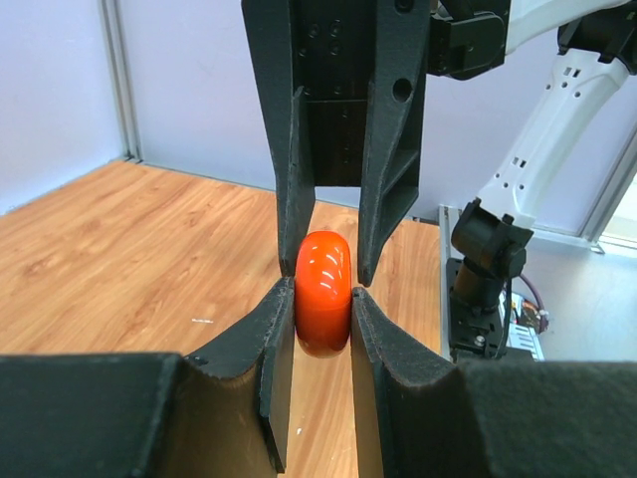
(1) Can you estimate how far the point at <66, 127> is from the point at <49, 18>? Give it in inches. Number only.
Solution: 7.3
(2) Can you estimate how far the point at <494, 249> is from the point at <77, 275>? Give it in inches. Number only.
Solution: 21.5
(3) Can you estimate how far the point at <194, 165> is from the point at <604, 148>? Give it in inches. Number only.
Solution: 33.4
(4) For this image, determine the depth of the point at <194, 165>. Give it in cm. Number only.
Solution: 92.5
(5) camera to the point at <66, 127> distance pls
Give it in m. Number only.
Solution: 0.745
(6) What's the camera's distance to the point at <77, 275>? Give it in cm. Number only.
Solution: 52.6
